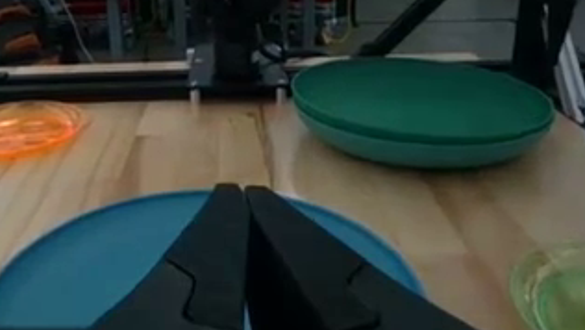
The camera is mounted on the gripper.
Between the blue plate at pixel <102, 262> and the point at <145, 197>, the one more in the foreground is the blue plate at pixel <102, 262>.
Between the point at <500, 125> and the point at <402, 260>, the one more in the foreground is the point at <402, 260>.
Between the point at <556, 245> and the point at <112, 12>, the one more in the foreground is the point at <556, 245>.
